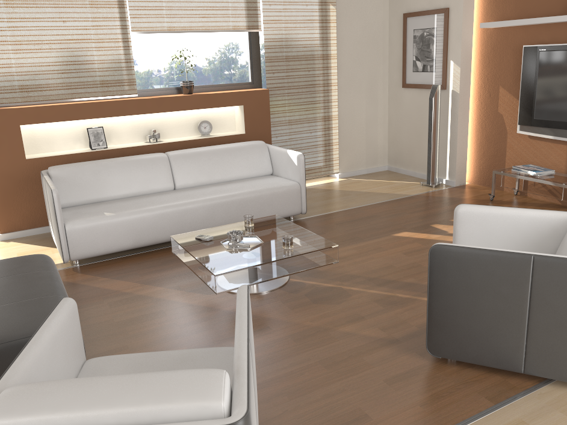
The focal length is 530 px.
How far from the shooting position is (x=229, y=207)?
4788 millimetres

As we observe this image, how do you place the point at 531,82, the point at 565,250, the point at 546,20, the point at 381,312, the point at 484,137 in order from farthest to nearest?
the point at 484,137 > the point at 531,82 > the point at 546,20 > the point at 381,312 > the point at 565,250

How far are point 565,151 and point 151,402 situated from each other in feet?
16.4

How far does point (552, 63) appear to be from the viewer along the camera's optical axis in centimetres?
504

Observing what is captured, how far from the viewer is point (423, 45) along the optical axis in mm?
6245

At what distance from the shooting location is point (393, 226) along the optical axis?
4.89 metres

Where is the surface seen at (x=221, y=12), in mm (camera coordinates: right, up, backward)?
(-660, 2118, -5641)

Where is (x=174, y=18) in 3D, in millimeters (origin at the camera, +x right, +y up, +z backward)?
(-1106, 1973, -5427)

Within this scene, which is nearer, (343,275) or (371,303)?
(371,303)

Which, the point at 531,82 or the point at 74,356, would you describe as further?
the point at 531,82

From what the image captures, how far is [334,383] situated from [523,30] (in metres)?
4.40

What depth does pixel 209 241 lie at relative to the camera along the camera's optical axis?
3.82m

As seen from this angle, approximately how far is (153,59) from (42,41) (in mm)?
1135

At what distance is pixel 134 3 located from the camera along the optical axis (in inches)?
205

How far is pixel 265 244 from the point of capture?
146 inches

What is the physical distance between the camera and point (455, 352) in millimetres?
2660

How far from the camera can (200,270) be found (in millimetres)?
3639

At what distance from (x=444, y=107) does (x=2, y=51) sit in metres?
4.59

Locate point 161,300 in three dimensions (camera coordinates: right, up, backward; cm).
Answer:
(-83, -59, -363)

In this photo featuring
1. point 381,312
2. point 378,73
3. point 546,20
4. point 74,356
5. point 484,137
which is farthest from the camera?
point 378,73

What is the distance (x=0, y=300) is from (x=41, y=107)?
261 centimetres

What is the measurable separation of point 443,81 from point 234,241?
3.61 metres

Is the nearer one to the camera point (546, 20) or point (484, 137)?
point (546, 20)
